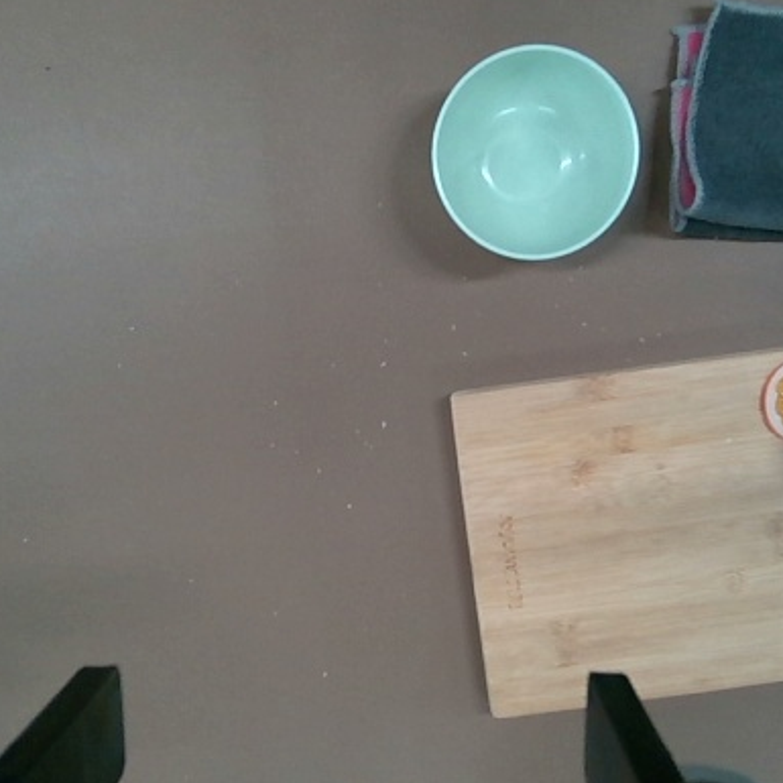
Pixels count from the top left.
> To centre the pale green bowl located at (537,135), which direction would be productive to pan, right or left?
right
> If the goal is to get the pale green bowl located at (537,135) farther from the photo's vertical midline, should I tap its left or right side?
left
